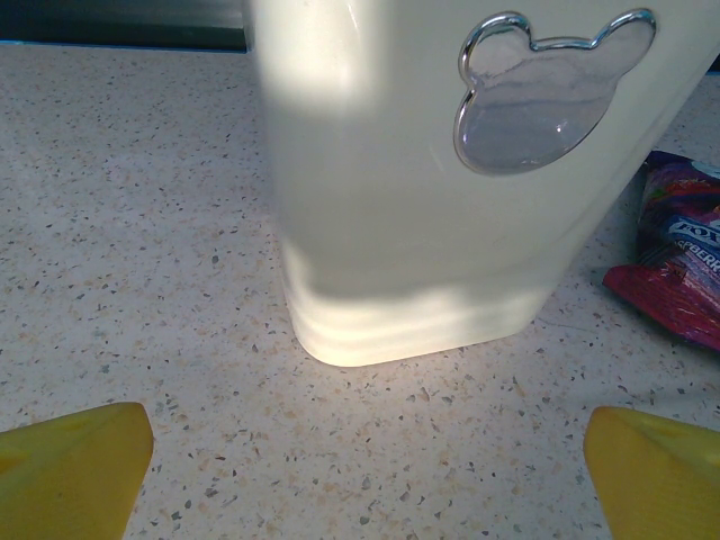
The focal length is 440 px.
If this photo is mirrored horizontally, which side of the pink-purple snack packet seen at [674, 263] will the cream knife block seen at [450, 169] be on, right or left?
right
Would a leftward swipe starting at the pink-purple snack packet seen at [674, 263], as seen by the camera, head toward the cream knife block seen at [450, 169]?
yes
In standard image coordinates, where y grows downward, which of the cream knife block seen at [450, 169] or the pink-purple snack packet seen at [674, 263] has the larger y value?
the pink-purple snack packet
If depth is the z coordinate along the optical axis, pointing away from the lens, is the depth of the pink-purple snack packet seen at [674, 263] higher than that of the cream knife block seen at [450, 169]?
yes
If the pink-purple snack packet seen at [674, 263] and the cream knife block seen at [450, 169] were towed in a line straight toward the camera, would the cream knife block seen at [450, 169] be in front?
yes
